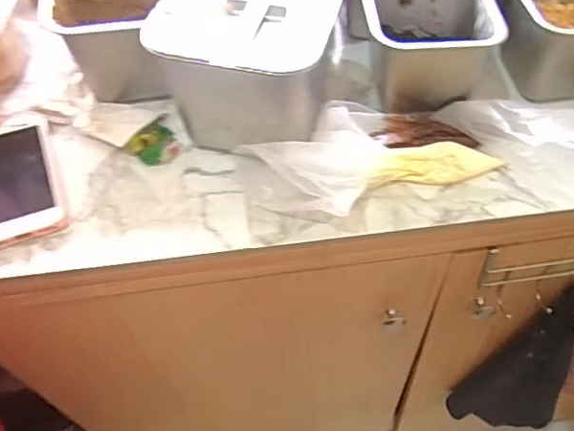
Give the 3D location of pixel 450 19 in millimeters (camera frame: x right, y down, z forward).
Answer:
(166, -197, 535)

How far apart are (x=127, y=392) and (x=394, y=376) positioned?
35.9cm

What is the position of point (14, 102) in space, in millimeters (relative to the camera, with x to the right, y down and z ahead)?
(-254, -105, 554)

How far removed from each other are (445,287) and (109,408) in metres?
0.464

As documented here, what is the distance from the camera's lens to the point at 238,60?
415 millimetres

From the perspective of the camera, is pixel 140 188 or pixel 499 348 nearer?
pixel 140 188

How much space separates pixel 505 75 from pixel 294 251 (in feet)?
1.001

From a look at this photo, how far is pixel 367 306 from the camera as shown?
552mm

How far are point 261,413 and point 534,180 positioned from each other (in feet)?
1.643

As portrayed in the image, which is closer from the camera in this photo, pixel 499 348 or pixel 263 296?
pixel 263 296

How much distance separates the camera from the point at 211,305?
0.511m

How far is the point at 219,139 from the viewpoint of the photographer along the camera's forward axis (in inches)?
18.95

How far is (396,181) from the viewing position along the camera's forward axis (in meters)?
0.468

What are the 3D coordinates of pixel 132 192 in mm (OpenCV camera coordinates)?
(-130, -18, 483)

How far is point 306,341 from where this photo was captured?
597 millimetres

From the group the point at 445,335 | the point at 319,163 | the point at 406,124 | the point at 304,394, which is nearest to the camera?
the point at 319,163

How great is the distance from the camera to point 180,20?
0.447m

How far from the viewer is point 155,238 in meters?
0.452

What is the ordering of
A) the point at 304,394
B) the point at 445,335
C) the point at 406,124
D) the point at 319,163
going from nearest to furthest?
the point at 319,163 < the point at 406,124 < the point at 445,335 < the point at 304,394

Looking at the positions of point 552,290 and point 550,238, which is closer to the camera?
point 550,238

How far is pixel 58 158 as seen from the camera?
50.2 centimetres

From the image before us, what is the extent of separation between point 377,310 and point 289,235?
17.5 centimetres

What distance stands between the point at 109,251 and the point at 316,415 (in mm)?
495
